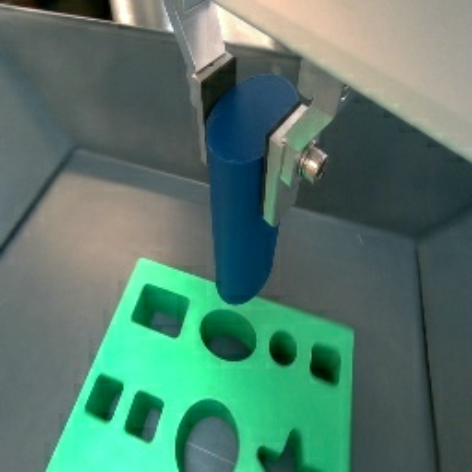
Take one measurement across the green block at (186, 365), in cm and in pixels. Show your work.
True span ≈ 23.6 cm
Opposite edges: (93, 365), (351, 365)
Apparent span = 351 − 93 = 258 px
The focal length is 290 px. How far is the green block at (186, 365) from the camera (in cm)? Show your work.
Depth = focal length × true span / apparent span = 290 × 23.6 / 258 = 26.5 cm
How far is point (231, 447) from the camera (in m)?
0.273
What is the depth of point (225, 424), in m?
0.282
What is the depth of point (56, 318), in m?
0.339
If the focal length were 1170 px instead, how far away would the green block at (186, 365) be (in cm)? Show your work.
Depth = focal length × true span / apparent span = 1170 × 23.6 / 258 = 107.0 cm
